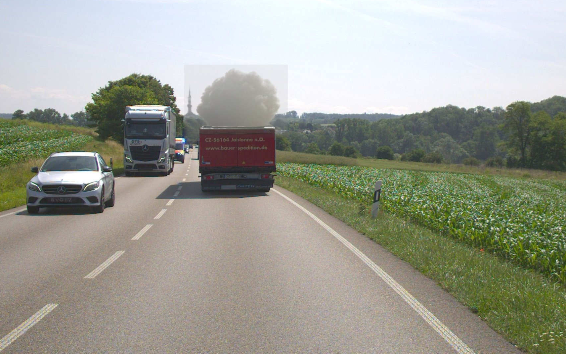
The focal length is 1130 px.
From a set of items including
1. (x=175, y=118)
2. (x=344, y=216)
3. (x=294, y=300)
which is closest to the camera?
(x=294, y=300)

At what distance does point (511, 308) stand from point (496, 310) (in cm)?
22

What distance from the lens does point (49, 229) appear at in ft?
70.2

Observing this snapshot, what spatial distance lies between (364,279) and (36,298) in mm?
3884

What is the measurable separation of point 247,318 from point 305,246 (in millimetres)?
7803

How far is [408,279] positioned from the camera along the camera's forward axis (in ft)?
44.3

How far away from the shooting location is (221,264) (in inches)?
591

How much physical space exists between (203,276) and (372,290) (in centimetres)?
233

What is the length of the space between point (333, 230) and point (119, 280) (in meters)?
8.63

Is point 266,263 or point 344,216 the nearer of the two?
point 266,263

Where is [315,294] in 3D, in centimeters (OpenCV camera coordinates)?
(34, 123, 1198)

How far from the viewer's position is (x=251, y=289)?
40.3ft

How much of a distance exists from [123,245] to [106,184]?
9.86m

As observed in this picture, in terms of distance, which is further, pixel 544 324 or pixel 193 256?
pixel 193 256

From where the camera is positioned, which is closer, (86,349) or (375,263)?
(86,349)

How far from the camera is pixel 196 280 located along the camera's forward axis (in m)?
13.2

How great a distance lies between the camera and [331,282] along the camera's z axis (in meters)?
13.0

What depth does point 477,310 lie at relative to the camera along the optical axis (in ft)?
35.6

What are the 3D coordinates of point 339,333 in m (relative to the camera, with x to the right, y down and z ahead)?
(0.47, 1.31, 9.53)

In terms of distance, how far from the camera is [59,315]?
34.0 feet

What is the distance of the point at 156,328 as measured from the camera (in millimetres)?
9628

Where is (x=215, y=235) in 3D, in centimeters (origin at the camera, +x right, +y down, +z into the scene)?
(-117, 101, 1981)

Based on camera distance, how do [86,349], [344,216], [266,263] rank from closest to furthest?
[86,349] < [266,263] < [344,216]
